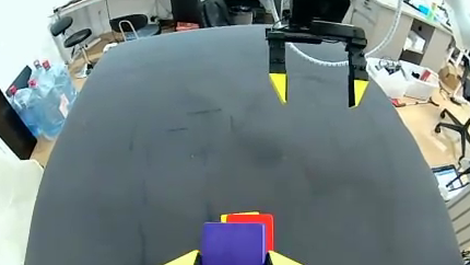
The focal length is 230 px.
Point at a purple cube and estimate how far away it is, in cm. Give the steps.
Location: (233, 249)
Opposite edges: (201, 254), (265, 254)
Size in pixels = 265 - 201 = 64 px
Actual size ≈ 3.0 cm
Depth = focal length · actual size / size in pixels = 230 · 3.0 / 64 = 10.8 cm
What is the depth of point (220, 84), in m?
0.414
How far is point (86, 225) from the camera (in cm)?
26.5
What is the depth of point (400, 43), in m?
1.371
